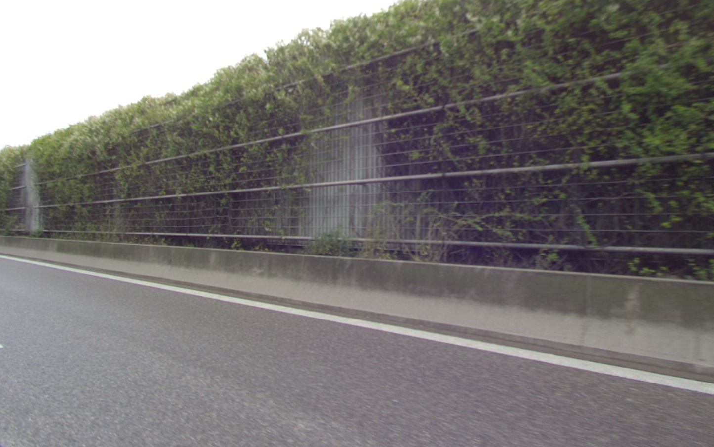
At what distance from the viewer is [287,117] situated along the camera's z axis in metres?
10.2

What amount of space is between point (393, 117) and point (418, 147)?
2.20 ft

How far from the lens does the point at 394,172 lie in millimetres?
8364

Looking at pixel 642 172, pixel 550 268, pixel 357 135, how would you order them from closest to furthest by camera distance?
pixel 642 172
pixel 550 268
pixel 357 135

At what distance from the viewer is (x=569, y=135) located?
20.0 ft

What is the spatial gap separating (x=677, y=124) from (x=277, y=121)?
7469 mm

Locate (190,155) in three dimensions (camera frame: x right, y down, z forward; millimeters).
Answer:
(-4225, -1683, 12832)

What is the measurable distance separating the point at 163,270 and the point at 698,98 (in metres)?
11.3

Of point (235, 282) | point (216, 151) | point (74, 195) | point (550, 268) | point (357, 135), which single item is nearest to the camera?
point (550, 268)

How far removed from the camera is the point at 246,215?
37.0 ft

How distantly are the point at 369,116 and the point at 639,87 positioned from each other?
4689 mm

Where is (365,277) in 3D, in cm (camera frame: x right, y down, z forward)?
(15, 80, 763)

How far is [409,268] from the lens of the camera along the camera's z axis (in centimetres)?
705

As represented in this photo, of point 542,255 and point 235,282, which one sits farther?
point 235,282

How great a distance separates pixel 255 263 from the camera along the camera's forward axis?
970 cm

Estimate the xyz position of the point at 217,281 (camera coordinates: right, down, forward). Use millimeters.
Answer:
(-2846, 1157, 10408)

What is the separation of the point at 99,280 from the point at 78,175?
25.4 ft

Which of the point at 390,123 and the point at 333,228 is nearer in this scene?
the point at 390,123

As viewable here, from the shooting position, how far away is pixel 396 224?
8332 mm

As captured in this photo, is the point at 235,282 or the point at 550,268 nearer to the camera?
the point at 550,268

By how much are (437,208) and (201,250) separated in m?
6.10

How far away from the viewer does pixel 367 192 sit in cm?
897

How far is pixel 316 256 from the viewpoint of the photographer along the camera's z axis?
866cm
